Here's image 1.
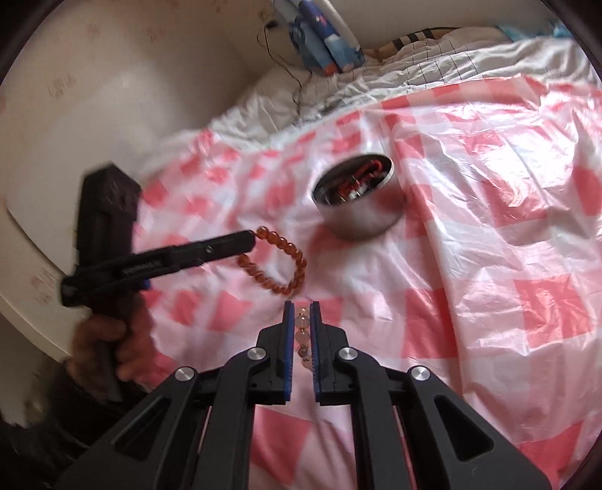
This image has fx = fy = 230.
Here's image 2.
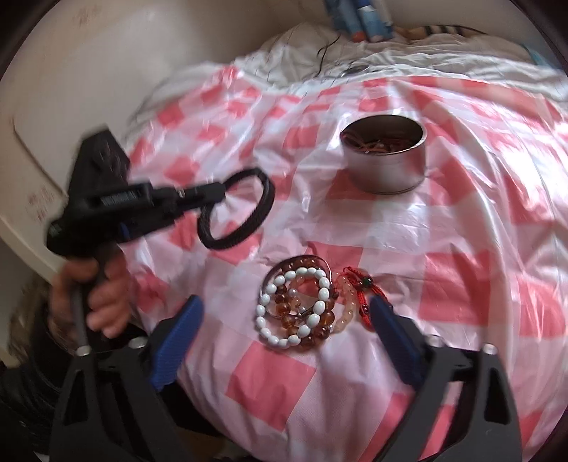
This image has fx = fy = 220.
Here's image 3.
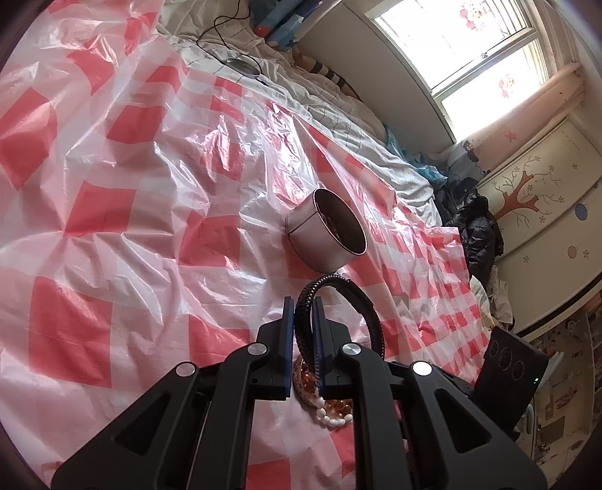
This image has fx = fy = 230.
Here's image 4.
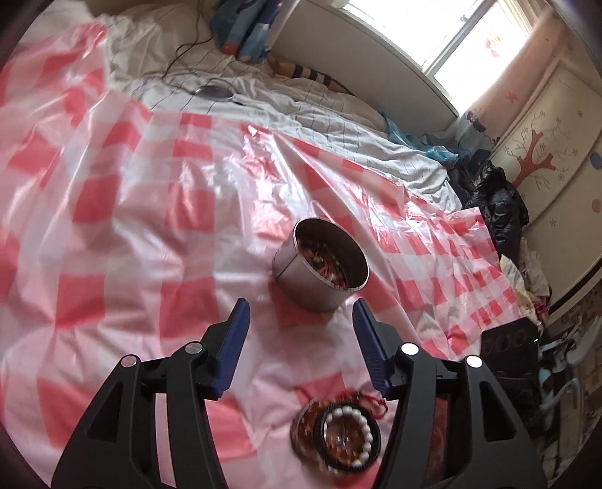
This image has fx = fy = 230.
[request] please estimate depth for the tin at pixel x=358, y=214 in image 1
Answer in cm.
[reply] 21.2
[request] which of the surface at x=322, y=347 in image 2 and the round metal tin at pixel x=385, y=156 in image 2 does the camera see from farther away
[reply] round metal tin at pixel x=385, y=156 in image 2
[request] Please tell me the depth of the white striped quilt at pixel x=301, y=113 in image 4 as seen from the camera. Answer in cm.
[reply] 62.9
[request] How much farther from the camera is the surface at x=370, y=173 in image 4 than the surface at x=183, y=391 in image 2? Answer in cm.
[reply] 33.9
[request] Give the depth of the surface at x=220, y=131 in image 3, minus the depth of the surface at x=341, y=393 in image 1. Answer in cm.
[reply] 18.3
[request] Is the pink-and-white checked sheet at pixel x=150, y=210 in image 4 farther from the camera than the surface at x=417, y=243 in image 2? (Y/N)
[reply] Y
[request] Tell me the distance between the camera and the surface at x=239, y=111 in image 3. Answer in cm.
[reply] 31.1
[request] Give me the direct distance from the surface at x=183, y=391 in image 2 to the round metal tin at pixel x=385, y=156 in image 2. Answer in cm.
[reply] 29.6
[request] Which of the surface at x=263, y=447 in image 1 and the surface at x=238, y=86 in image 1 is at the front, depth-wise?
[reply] surface at x=263, y=447 in image 1
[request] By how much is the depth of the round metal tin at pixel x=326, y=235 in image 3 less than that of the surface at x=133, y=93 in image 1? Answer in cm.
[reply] 31.8
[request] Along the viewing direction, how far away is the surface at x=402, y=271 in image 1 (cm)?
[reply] 17.3
